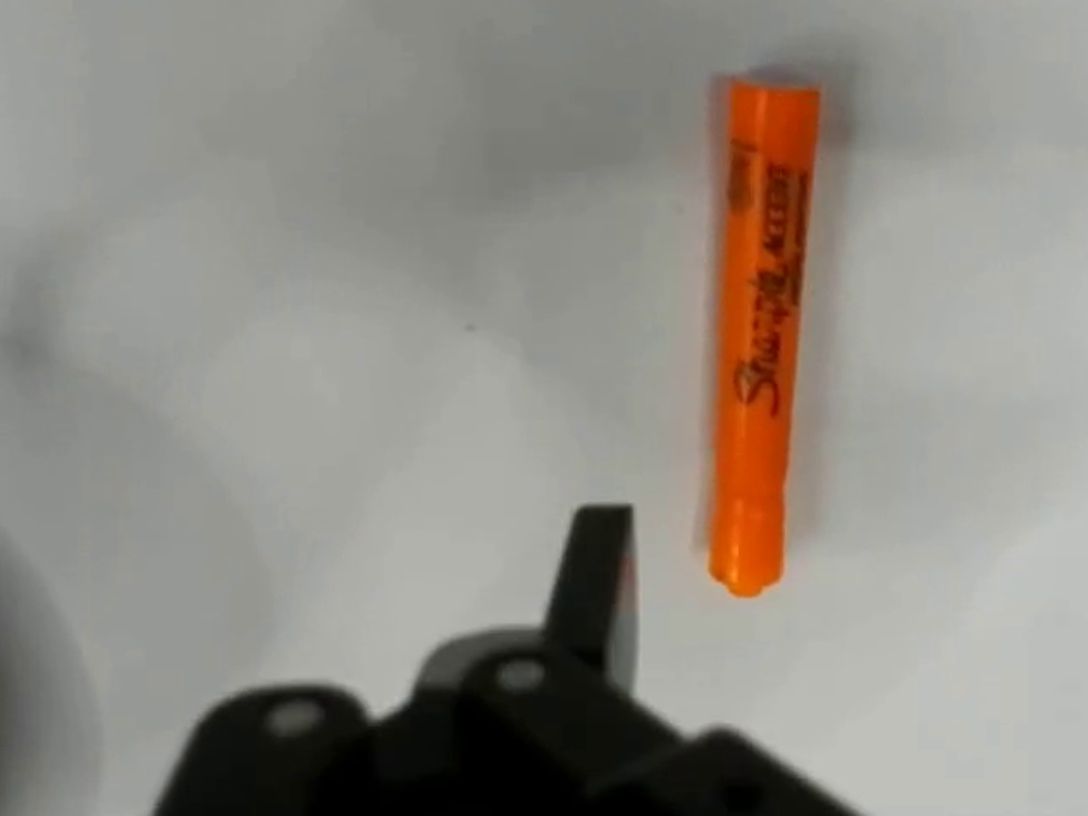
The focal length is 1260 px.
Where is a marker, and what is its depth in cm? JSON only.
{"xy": [765, 321], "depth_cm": 26.4}
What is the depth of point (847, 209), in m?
0.271
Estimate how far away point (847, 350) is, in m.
0.285
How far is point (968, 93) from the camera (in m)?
0.263
